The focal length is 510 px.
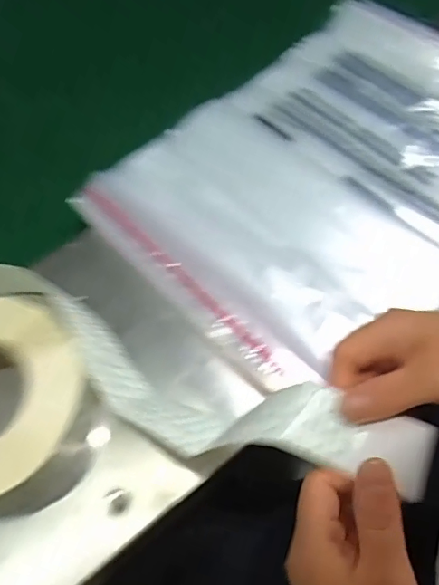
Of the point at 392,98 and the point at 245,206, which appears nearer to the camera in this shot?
the point at 245,206

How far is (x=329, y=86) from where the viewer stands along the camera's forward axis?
539 millimetres

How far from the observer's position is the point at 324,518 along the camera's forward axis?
0.800ft

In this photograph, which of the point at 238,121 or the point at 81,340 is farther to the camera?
the point at 238,121

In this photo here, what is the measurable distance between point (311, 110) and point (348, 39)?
11.3cm

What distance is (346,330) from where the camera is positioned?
15.29 inches

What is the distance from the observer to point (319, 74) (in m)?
0.55

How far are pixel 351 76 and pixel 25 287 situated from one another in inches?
15.41

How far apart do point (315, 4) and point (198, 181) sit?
41.0 centimetres

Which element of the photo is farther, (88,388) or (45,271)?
(45,271)

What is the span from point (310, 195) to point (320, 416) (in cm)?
24.3

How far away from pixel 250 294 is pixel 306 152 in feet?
0.55

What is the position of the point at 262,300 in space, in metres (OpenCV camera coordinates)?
(0.036, 0.007, 0.409)

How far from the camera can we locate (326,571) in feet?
0.73

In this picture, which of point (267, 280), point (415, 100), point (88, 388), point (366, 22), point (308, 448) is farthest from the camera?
point (366, 22)

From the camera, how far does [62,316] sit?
0.39 m

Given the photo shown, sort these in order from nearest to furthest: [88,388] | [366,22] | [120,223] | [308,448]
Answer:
[308,448] < [88,388] < [120,223] < [366,22]

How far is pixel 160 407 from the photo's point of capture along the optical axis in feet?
1.19

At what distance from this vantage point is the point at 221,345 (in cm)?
38.2

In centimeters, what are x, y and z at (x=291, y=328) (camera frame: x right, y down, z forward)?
(5.6, 2.8, 39.2)

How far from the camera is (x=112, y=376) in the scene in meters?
0.38

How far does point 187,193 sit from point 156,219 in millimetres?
39

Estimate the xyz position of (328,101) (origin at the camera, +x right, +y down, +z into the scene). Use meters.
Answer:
(0.114, -0.198, 0.529)
